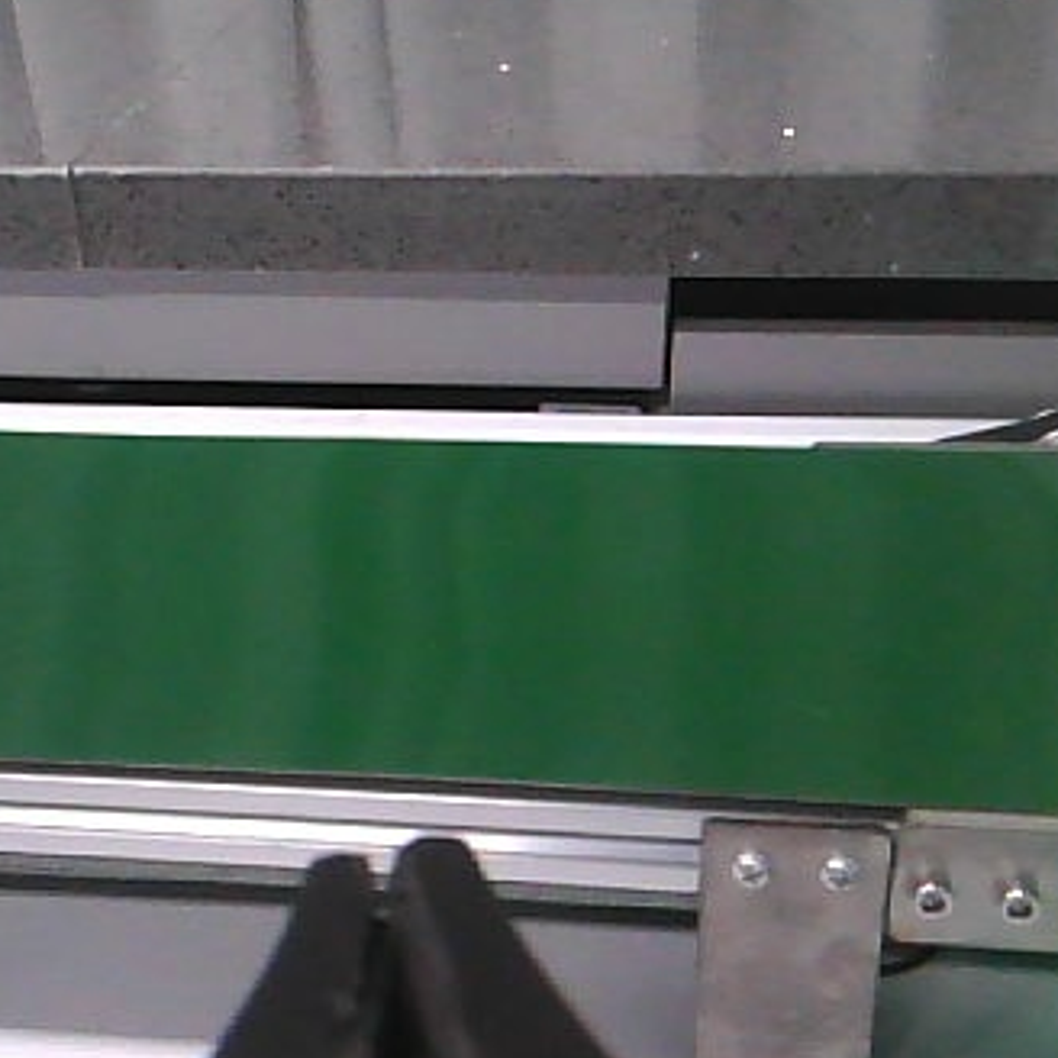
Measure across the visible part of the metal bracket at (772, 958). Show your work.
Actual span: about 3.3 cm
Edge pixels: (701, 957), (879, 962)
Span in pixels = sqrt((879 - 701)^2 + (962 - 957)^2) = 178 px
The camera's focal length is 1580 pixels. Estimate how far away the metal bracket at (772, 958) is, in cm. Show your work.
Depth = focal length * actual span / span in pixels = 1580 * 3.3 / 178 = 29.3 cm
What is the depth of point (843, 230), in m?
0.566
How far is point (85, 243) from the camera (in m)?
0.609
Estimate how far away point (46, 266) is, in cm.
61.5
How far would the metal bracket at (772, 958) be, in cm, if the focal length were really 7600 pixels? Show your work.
Depth = focal length * actual span / span in pixels = 7600 * 3.3 / 178 = 140.9 cm
